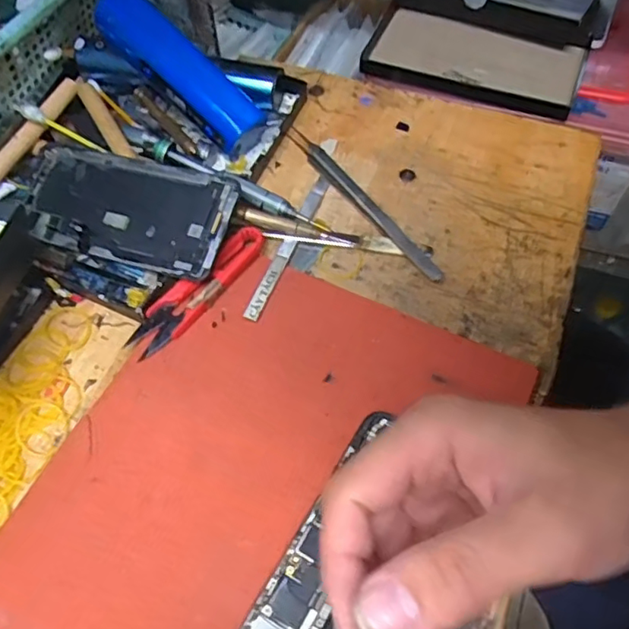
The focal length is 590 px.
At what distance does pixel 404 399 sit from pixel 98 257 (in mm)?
200

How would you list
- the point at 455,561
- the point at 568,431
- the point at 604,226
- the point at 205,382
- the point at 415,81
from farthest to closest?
the point at 604,226 → the point at 415,81 → the point at 205,382 → the point at 568,431 → the point at 455,561

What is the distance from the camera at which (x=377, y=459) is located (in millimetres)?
205

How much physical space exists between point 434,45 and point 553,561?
1.519 feet

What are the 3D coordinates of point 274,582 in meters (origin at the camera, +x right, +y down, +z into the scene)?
(-0.018, 0.119, 0.262)

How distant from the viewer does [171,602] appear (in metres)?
0.27

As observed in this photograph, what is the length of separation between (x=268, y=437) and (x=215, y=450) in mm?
28

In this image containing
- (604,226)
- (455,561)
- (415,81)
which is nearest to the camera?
(455,561)

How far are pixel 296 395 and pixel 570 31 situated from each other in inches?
15.02

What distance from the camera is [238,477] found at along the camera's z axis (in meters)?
0.29

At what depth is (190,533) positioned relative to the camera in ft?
0.93

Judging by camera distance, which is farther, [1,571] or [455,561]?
[1,571]

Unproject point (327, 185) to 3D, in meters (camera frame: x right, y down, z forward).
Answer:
(0.008, -0.087, 0.398)

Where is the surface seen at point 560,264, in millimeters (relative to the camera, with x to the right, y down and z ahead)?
(148, -30, 357)

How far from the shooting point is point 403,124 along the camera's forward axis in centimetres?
42.2

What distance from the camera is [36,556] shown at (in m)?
0.28

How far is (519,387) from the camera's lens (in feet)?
1.02

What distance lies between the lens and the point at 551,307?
343mm

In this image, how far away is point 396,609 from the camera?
0.17 m

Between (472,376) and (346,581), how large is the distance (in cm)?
15.6

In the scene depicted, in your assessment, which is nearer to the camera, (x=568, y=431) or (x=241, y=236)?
(x=568, y=431)

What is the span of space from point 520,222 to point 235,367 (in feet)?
0.66

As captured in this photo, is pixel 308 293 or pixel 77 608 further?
pixel 308 293
